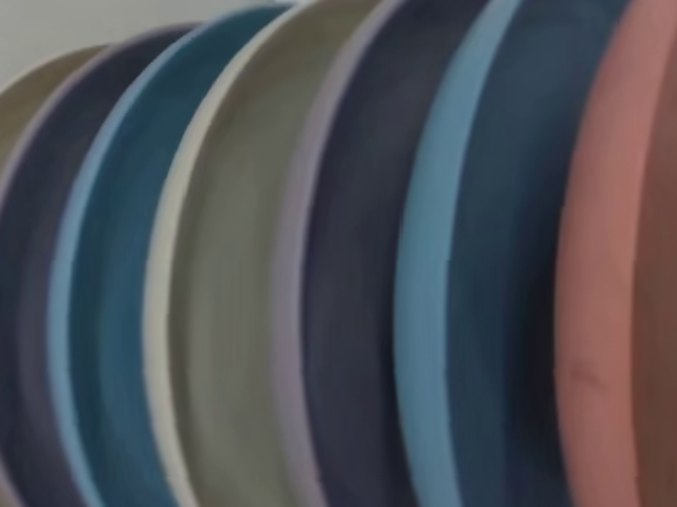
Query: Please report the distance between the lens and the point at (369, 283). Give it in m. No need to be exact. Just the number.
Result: 0.25
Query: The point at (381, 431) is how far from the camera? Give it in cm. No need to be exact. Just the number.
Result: 25
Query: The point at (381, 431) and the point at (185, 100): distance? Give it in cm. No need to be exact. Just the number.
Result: 11
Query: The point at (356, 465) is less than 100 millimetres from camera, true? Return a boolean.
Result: False
